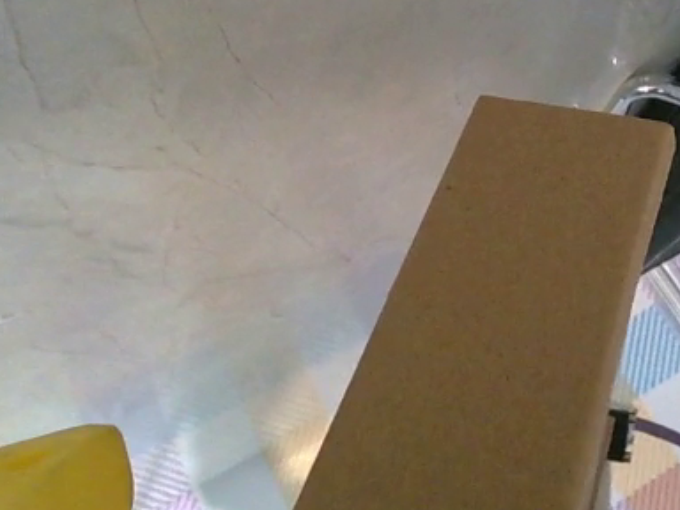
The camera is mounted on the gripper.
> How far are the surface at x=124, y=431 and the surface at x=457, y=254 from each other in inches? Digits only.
13.9
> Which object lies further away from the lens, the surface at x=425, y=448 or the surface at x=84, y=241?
surface at x=84, y=241
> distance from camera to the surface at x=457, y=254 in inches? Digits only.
5.2
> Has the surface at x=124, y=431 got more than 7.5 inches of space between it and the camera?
Yes.
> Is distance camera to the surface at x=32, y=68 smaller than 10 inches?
Yes.
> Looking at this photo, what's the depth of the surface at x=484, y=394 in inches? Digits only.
4.6
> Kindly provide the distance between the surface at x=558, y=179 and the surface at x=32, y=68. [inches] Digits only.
4.3
